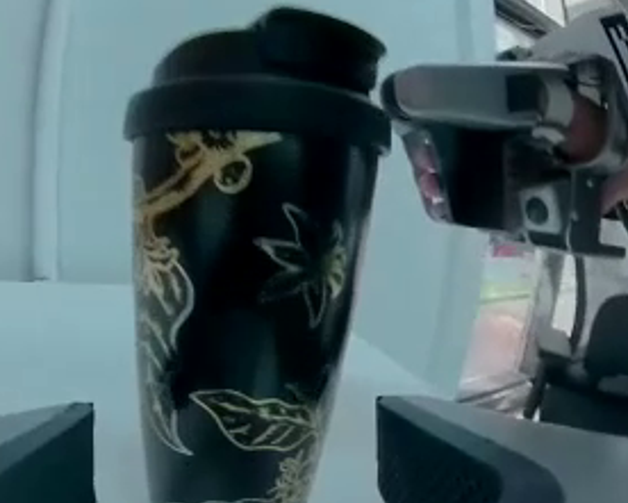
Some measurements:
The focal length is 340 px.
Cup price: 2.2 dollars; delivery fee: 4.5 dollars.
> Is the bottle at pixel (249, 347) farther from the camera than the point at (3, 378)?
no
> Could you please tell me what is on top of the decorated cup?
A black lid.
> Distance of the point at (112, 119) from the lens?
49.1 cm
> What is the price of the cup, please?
2.2 dollars
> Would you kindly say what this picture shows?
It shows a close view of a dark lidded cup decorated with golden leaves and flowers, with gripper jaws at the lower edges and another mechanical device at the upper right.
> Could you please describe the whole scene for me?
A black tumbler with a lid and gold plant designs stands upright on a pale surface between two dark gripper fingers. Another mechanical device reaches in from the upper right. Behind them are a pale bluish wall and, on the right, a brighter background with a dark object that looks like a chair.
